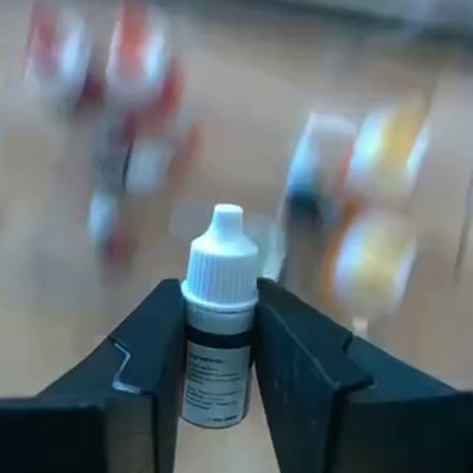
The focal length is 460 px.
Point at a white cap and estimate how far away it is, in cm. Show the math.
Location: (219, 289)
Edges: (190, 258), (257, 258)
Size in the image = 257 - 190 = 67 px
Physical size ~ 1.4 cm
Distance from the camera = focal length * physical size / size in the image = 460 * 1.4 / 67 = 9.6 cm
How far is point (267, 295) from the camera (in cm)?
9.6
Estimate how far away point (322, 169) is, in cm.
28.9
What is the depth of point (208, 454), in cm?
25.9
